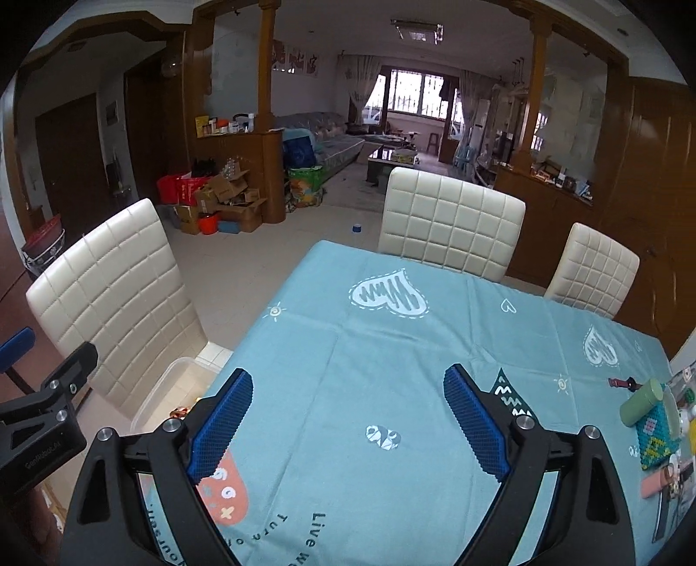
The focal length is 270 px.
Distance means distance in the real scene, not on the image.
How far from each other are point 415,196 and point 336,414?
1.869 feet

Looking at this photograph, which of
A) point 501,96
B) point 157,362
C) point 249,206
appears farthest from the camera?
point 501,96

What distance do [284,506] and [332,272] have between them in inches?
18.66

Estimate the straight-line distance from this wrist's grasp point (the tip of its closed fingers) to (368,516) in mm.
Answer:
265

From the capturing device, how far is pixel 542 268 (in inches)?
71.91

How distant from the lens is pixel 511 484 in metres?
0.046

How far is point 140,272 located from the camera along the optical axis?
48.8cm

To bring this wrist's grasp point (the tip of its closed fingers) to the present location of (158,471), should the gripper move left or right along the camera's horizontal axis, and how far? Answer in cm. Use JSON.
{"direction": "left", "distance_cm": 5.3}

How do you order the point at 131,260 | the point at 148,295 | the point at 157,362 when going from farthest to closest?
the point at 157,362 → the point at 148,295 → the point at 131,260

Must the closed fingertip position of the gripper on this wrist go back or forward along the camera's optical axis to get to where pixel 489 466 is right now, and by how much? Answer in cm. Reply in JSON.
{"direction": "back", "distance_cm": 6.5}

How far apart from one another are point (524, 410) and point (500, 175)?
185.2 cm

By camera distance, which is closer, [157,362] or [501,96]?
[157,362]

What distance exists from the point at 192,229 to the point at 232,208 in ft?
1.633

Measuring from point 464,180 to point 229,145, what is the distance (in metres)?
3.951

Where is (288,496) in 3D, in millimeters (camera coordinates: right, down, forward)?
(-75, 251, 261)

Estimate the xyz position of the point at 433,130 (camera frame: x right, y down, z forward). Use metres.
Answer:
(1.891, -3.645, 4.861)

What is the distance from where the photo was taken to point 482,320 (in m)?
0.516

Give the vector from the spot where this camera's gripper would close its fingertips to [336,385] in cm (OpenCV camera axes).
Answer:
(-1.9, 10.1, 26.5)

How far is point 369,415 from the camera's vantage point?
14.14 inches

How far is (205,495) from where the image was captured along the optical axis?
0.787ft

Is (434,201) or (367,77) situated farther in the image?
(367,77)

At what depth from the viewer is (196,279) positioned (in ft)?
5.672

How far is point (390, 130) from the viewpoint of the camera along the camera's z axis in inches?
202.08

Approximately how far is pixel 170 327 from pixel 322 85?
522.7 cm

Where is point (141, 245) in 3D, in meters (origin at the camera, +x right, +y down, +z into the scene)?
(-0.477, -0.117, 0.473)

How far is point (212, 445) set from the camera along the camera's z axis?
7.2 cm
